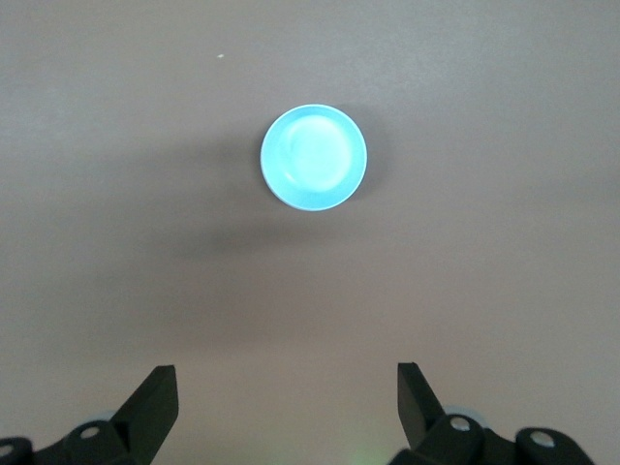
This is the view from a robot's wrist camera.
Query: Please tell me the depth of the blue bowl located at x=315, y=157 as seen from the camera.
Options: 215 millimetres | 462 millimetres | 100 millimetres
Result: 462 millimetres
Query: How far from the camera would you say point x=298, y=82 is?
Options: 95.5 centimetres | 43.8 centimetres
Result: 43.8 centimetres
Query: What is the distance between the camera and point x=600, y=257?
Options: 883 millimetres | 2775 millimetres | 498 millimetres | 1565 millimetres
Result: 498 millimetres
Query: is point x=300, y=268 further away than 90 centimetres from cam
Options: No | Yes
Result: No
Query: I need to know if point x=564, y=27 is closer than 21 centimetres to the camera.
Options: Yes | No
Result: No
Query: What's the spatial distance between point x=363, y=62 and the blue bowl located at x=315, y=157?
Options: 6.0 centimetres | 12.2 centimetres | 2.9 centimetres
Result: 12.2 centimetres
